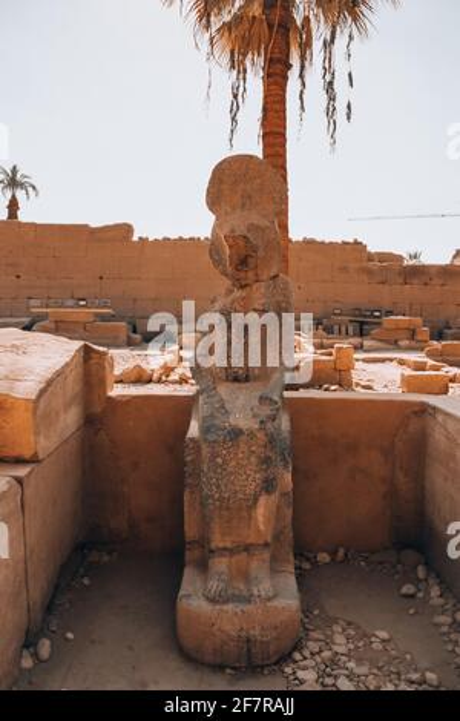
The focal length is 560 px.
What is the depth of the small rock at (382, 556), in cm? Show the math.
Edge pixels: (370, 556), (397, 555)
Physical span ≈ 15.9 cm
Apparent span = sqrt((397 - 370)^2 + (556 - 555)^2) = 27 px
Distance from the camera = focal length * physical span / apparent span = 560 * 15.9 / 27 = 329.8 cm
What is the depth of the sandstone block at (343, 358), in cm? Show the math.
Edge pixels: (344, 344), (344, 371)
Physical span ≈ 37.0 cm
Apparent span = 371 - 344 = 27 px
Distance from the camera = focal length * physical span / apparent span = 560 * 37.0 / 27 = 767.4 cm
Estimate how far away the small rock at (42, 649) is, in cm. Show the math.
Edge pixels: (43, 637), (43, 662)
Physical span ≈ 10.7 cm
Apparent span = 662 - 637 = 25 px
Distance from the camera = focal length * physical span / apparent span = 560 * 10.7 / 25 = 239.7 cm
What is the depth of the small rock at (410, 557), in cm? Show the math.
Edge pixels: (399, 558), (423, 558)
Physical span ≈ 13.8 cm
Apparent span = 423 - 399 = 24 px
Distance from the camera = focal length * physical span / apparent span = 560 * 13.8 / 24 = 322.0 cm
